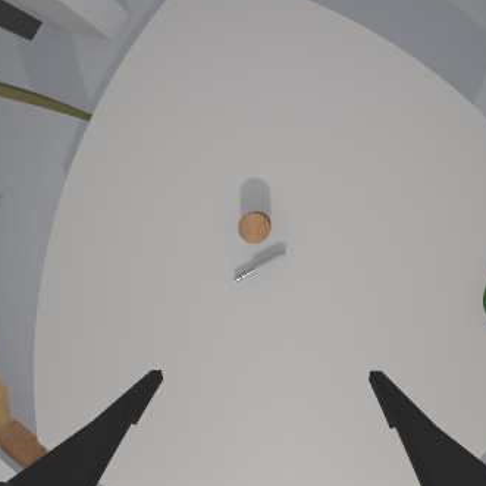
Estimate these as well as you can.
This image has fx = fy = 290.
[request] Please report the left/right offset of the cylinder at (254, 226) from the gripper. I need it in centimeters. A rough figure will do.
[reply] Roughly 2 centimeters left.
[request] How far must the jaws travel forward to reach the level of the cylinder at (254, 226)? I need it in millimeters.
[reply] 209 millimeters forward.
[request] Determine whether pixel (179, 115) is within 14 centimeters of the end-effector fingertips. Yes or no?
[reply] No.
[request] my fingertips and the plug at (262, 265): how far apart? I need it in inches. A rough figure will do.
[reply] I estimate 9 inches.
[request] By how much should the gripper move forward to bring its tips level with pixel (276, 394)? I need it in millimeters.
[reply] Pixel (276, 394): 242 millimeters.
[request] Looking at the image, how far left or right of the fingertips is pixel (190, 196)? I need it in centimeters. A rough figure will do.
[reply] It comes to 11 centimeters left.
